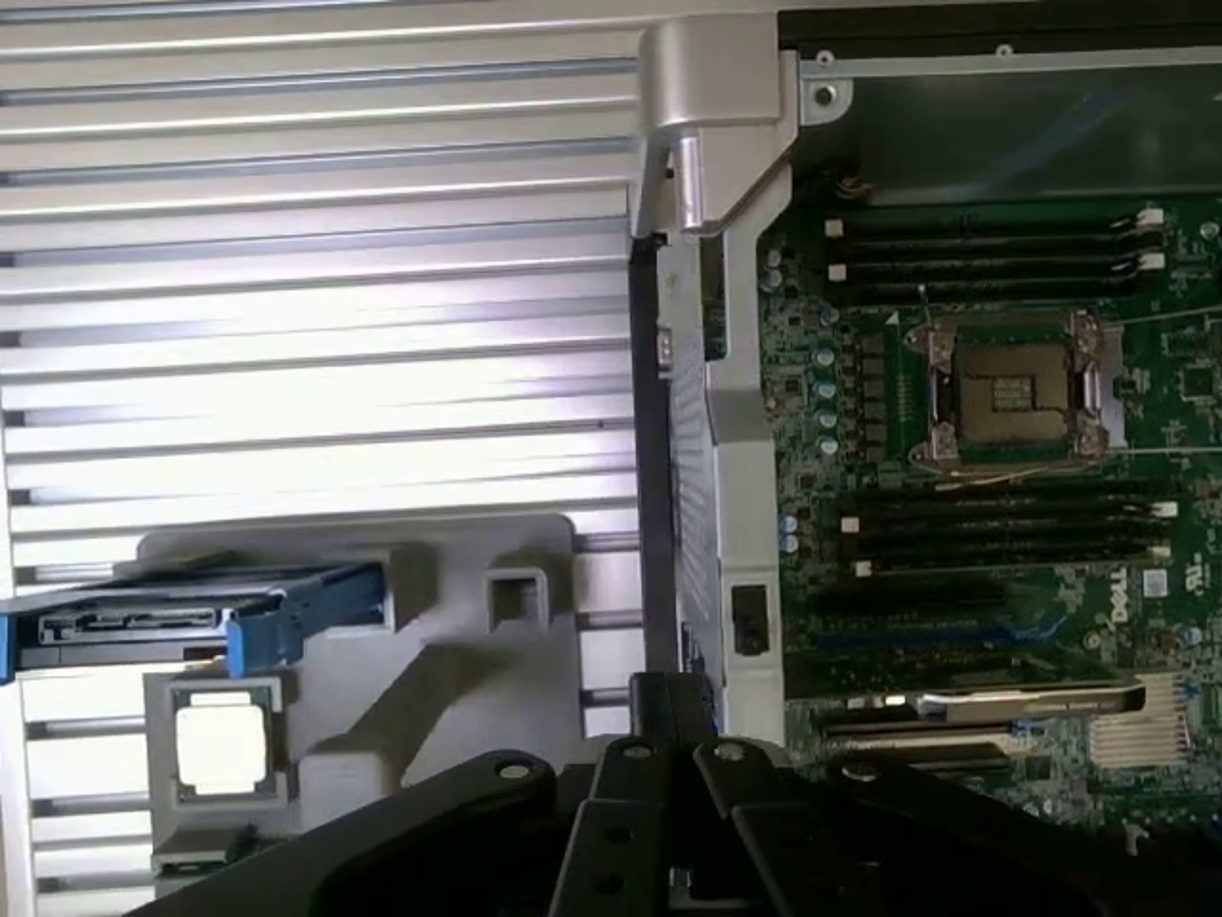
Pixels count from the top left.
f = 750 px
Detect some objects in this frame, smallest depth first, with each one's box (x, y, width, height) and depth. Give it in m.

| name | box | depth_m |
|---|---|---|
| open computer chassis | [634, 4, 588, 840] | 0.358 |
| green motherboard | [758, 197, 464, 636] | 0.359 |

